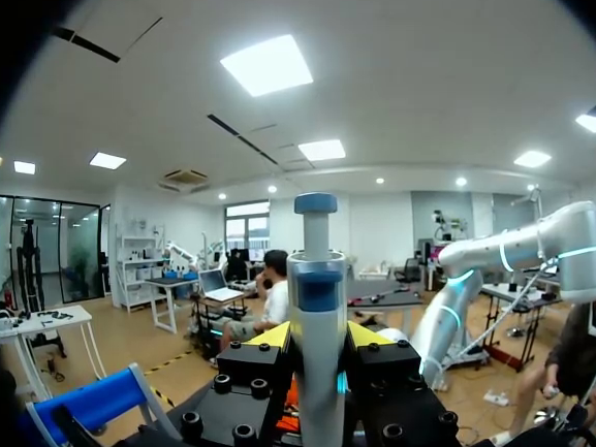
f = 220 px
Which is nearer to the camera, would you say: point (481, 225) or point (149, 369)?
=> point (149, 369)
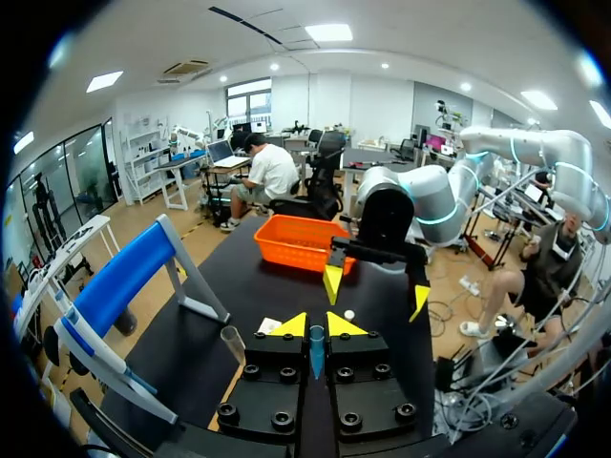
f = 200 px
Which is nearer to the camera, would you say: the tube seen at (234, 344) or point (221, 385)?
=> the tube seen at (234, 344)
